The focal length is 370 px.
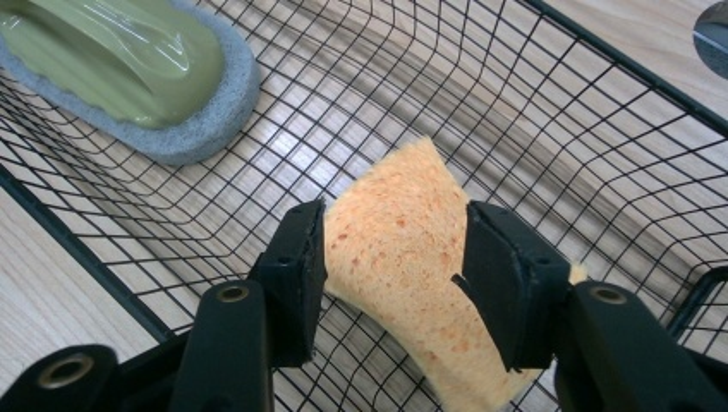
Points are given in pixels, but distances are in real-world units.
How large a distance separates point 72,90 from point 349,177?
137 mm

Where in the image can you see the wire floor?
[297,174]

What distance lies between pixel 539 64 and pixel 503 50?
19 millimetres

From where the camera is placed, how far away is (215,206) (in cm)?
18.6

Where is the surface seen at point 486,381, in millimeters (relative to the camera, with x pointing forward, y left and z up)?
(121, -40, -58)

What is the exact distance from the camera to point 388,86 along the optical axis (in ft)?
0.635

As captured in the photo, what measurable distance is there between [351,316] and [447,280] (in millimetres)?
52

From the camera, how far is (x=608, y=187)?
17.6 cm

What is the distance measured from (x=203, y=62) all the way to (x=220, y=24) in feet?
0.106

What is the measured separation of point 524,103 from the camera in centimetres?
18.6

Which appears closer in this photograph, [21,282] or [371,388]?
[371,388]

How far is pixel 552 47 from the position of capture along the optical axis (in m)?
0.193

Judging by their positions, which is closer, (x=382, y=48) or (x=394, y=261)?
(x=394, y=261)

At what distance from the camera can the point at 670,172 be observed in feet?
0.576

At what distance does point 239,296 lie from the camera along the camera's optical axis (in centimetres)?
6.8

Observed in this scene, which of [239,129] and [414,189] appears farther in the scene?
[239,129]

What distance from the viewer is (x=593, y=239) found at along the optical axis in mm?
172

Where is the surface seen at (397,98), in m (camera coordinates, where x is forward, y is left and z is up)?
(0.191, -0.017, 0.055)
